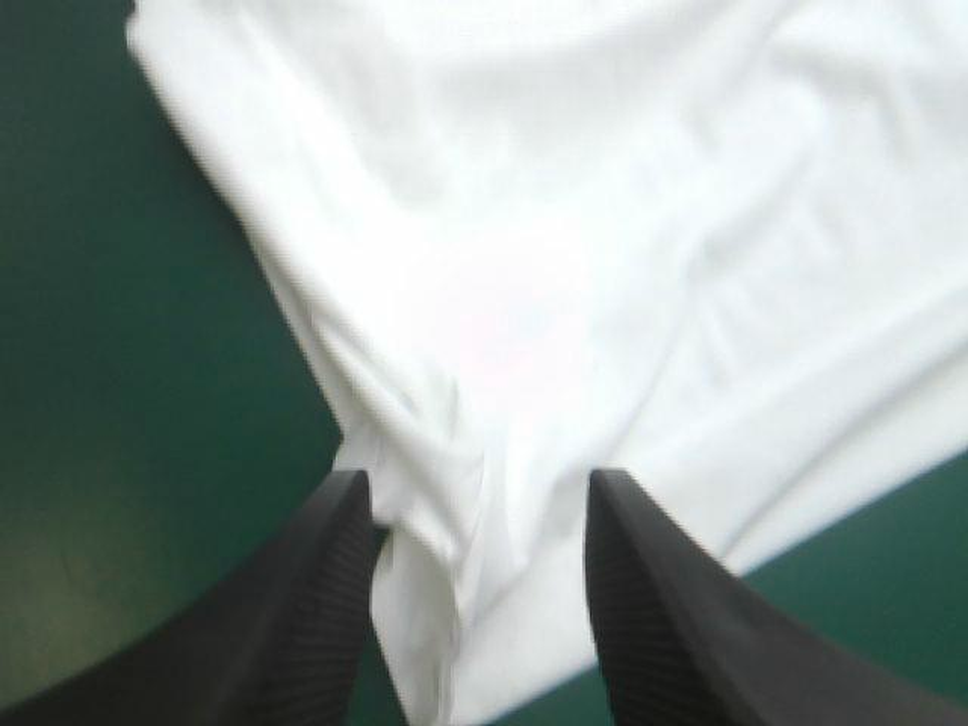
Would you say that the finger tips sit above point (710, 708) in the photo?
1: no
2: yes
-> 2
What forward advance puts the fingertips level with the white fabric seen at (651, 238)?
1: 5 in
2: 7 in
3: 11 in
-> 2
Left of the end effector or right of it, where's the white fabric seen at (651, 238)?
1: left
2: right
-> 2
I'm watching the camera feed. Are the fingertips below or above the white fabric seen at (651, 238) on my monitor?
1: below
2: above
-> 1
